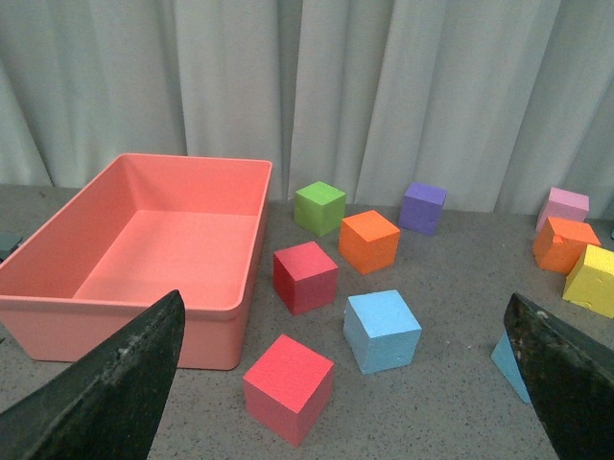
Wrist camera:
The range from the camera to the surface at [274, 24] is 56.4 cm.
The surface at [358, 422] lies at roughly 36.4 cm from the camera.
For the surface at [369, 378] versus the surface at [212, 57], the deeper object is the surface at [212, 57].
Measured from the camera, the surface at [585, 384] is 7.3 cm away.
